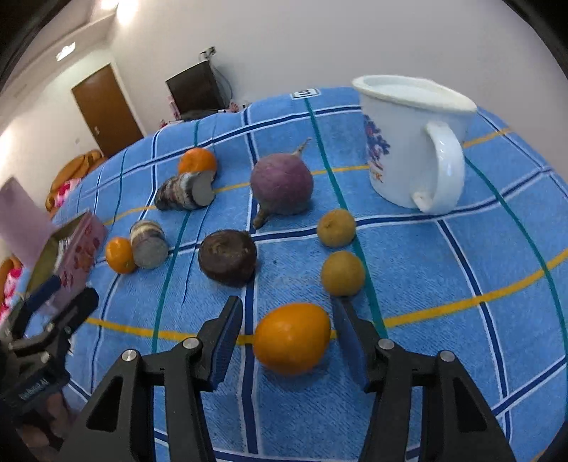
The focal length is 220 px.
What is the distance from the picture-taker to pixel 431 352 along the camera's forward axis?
9.1 centimetres

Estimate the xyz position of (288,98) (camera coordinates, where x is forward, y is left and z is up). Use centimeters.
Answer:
(22.9, -0.2, 18.4)

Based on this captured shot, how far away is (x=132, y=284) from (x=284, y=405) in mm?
171

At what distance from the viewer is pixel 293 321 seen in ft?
0.311

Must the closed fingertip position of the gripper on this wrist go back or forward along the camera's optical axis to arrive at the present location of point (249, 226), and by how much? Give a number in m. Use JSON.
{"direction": "forward", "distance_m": 0.054}

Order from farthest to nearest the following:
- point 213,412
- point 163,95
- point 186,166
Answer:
point 163,95
point 186,166
point 213,412

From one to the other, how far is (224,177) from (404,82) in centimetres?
21.9

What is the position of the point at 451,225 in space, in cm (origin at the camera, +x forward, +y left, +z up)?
(14.2, -13.6, 1.7)

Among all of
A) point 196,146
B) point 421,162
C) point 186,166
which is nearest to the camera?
point 421,162

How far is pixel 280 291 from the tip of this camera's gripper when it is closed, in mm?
13

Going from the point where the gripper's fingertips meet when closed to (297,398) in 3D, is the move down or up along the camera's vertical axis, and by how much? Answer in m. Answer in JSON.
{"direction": "down", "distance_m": 0.044}

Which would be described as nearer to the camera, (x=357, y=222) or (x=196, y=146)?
(x=357, y=222)

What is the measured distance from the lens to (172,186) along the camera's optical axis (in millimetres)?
194

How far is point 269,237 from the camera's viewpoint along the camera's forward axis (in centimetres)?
17.0

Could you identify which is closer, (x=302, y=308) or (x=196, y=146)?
(x=302, y=308)

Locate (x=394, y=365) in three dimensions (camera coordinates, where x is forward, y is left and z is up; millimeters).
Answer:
(60, -37, -41)

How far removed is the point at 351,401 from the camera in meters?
0.086

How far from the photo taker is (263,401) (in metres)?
0.096

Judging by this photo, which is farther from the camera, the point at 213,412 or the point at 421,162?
the point at 421,162

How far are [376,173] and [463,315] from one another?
0.428 feet

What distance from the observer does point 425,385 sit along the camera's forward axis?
56 millimetres

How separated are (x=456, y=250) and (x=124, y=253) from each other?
0.285 metres

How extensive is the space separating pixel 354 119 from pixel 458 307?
0.711ft

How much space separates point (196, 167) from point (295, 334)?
0.685 feet

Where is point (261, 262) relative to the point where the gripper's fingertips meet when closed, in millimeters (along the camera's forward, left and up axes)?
(28, 20, 24)

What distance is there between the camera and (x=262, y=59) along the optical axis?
3.278ft

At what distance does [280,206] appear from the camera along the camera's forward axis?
16.1 cm
